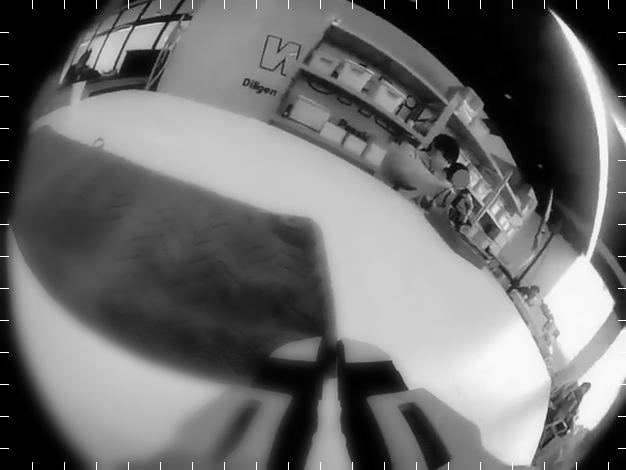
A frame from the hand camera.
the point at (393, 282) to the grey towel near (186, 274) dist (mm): 241
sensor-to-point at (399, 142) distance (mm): 2360
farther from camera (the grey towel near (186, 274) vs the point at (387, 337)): point at (387, 337)
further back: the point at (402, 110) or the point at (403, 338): point at (402, 110)
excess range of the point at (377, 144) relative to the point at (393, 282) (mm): 1830
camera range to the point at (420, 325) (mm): 218
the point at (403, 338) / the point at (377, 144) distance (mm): 2332
